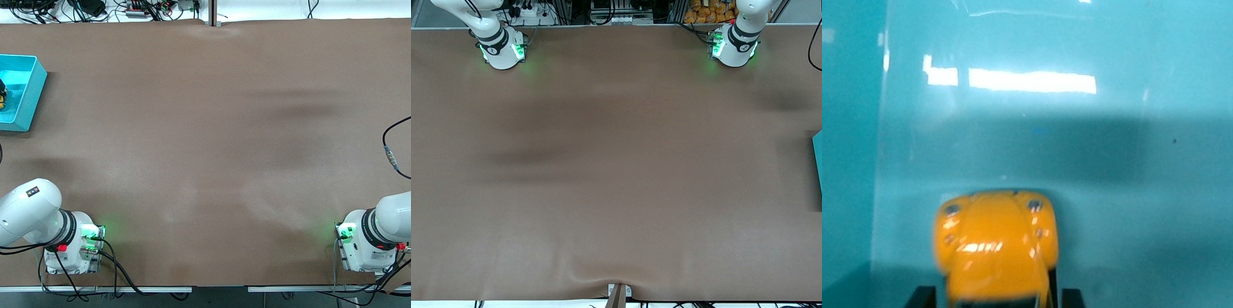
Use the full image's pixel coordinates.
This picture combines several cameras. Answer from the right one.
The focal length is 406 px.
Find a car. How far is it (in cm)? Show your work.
Position in the image: (996, 260)
Edge pixels: (949, 306), (1056, 302)
Span in pixels = sqrt((1056 - 949)^2 + (306 - 302)^2) = 107 px
Real span: about 3.8 cm
Distance from the camera = focal length * real span / span in pixels = 406 * 3.8 / 107 = 14.4 cm
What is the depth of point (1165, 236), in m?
0.185
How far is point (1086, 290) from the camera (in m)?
0.191
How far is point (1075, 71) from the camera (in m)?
0.178
